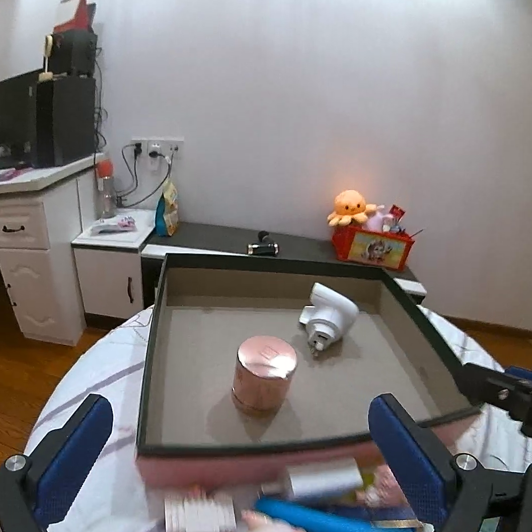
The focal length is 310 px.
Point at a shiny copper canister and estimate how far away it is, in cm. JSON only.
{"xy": [266, 361], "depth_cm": 22.2}
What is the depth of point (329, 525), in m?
0.137
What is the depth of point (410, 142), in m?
1.111
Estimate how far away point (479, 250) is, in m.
1.356
